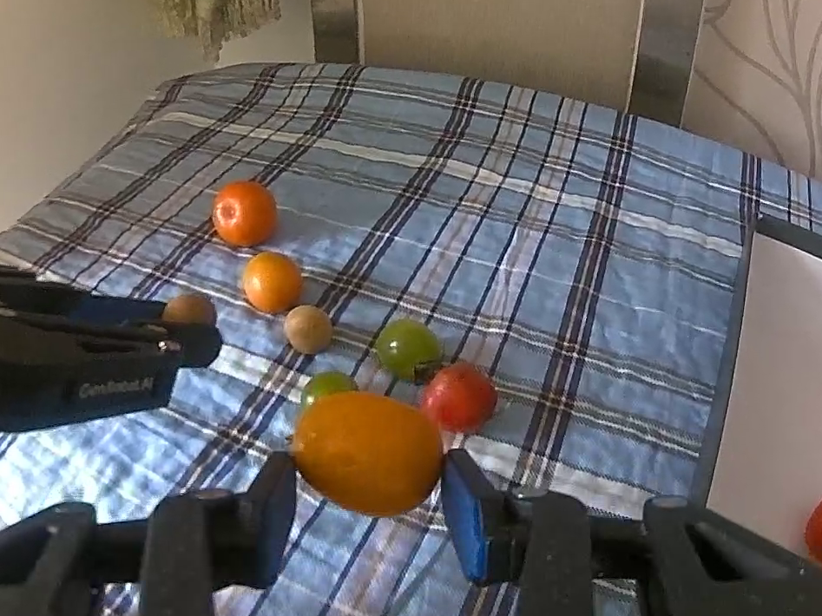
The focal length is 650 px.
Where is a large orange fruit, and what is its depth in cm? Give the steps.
Location: (365, 450)
Edges: (348, 509), (385, 397)
Apparent size = √((385 − 348)² + (509 − 397)²) = 118 px
Actual size ≈ 2.6 cm
Distance = focal length × actual size ÷ apparent size = 650 × 2.6 ÷ 118 = 14.3 cm
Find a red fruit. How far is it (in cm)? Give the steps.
Location: (457, 399)
Edges: (435, 375), (484, 421)
Apparent size = √((484 − 435)² + (421 − 375)²) = 67 px
Actual size ≈ 2.8 cm
Distance = focal length × actual size ÷ apparent size = 650 × 2.8 ÷ 67 = 27.2 cm
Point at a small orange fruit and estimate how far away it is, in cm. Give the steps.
Location: (246, 207)
Edges: (244, 180), (244, 246)
Apparent size = 246 − 180 = 66 px
Actual size ≈ 3.9 cm
Distance = focal length × actual size ÷ apparent size = 650 × 3.9 ÷ 66 = 38.4 cm
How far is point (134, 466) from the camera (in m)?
0.258
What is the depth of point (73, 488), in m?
0.248
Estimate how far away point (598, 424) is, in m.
0.275
